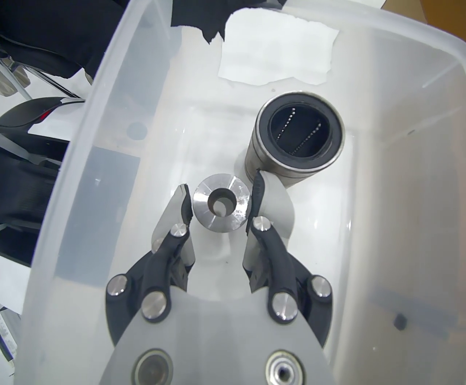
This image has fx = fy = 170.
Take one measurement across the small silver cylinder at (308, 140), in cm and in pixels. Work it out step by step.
True size ≈ 5.0 cm
Endpoints: (252, 132), (342, 146)
Size in the image = √((342 − 252)² + (146 − 132)²) = 91 px
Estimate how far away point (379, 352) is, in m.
0.099
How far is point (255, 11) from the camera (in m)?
0.089
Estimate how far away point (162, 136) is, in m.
0.172
